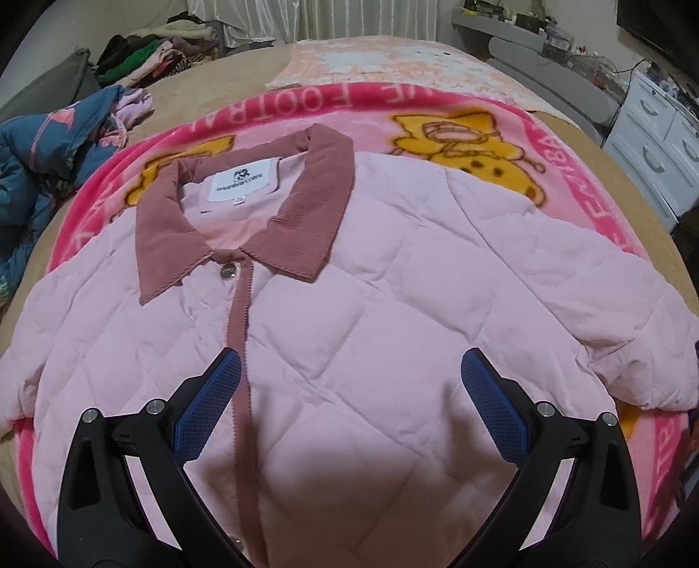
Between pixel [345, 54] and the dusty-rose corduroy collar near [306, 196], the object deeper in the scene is pixel [345, 54].
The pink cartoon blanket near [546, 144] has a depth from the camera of 12.0 inches.
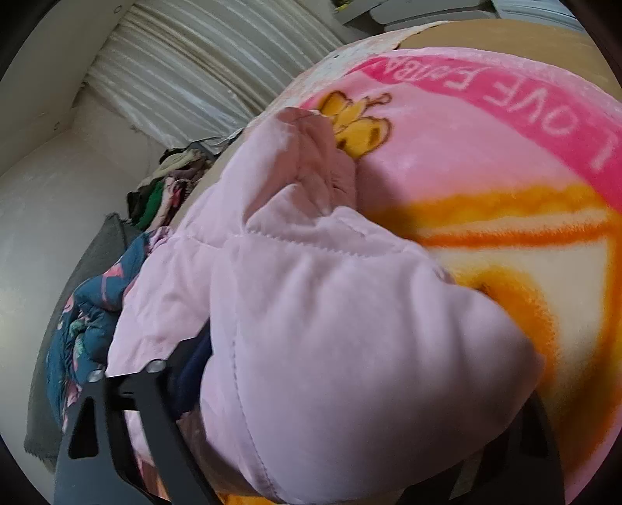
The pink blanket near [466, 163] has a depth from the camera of 4.7 inches.
